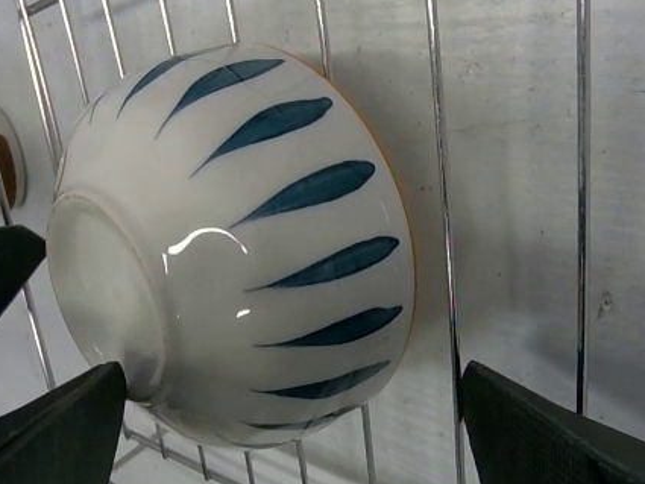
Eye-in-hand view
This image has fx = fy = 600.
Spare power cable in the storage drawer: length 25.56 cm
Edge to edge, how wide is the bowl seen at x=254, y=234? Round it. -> I'd say 0.09m.
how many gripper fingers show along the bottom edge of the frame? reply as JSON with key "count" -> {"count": 2}
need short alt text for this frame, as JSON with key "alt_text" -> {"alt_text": "A white bowl with dark blue leaf-like marks tipped on its side in a metal wire rack, seen from a gripper camera"}
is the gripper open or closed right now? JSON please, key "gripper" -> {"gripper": "open"}
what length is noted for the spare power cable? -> 25.56 cm
